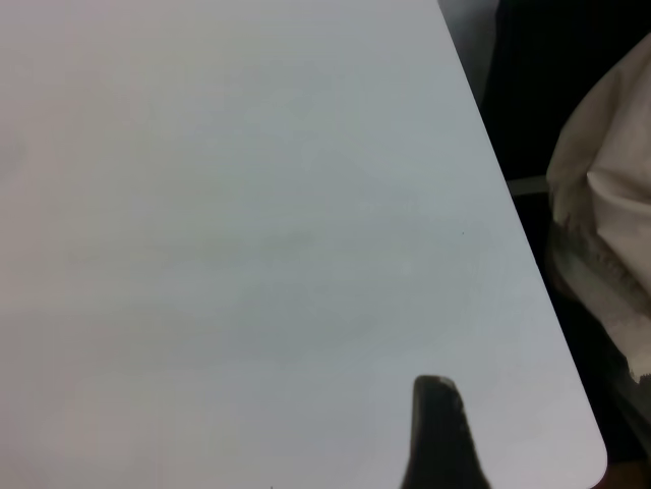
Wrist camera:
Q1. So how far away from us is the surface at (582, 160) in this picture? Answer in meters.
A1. Looks like 0.748 meters.

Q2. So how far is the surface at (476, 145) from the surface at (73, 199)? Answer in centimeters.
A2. I get 37.1 centimeters.

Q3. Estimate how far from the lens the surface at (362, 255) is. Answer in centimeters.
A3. Approximately 52.2 centimeters.

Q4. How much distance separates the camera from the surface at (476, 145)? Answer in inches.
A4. 23.5 inches.

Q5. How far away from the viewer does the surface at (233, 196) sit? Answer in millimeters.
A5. 545 millimeters.

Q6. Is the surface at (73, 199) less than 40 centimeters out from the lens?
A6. no

